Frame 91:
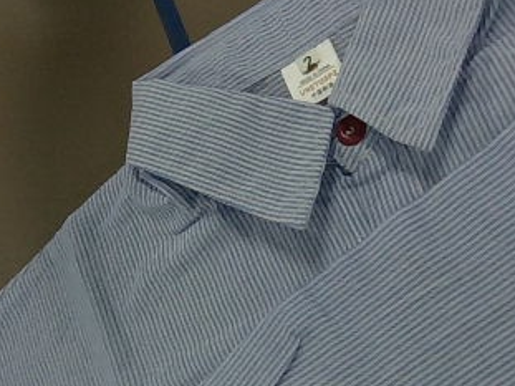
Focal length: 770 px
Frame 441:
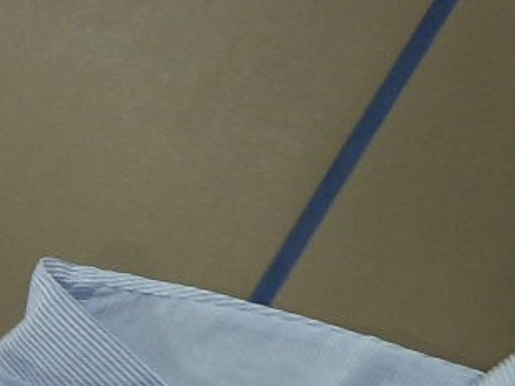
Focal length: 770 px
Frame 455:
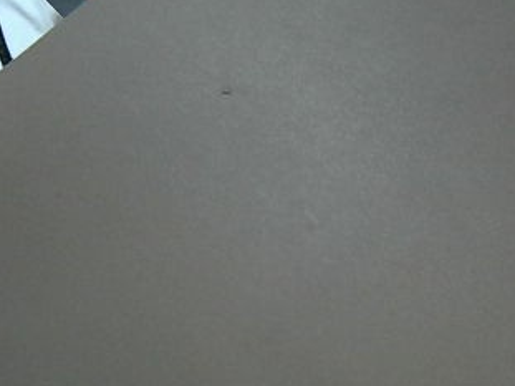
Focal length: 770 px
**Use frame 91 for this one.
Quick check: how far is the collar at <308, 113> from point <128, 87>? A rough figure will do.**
around 11 cm

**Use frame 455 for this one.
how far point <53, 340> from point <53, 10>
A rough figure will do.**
around 26 cm

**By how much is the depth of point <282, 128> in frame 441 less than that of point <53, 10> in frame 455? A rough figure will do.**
12 cm

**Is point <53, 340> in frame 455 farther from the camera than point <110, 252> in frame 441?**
no

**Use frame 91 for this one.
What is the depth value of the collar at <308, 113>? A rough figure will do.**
around 33 cm

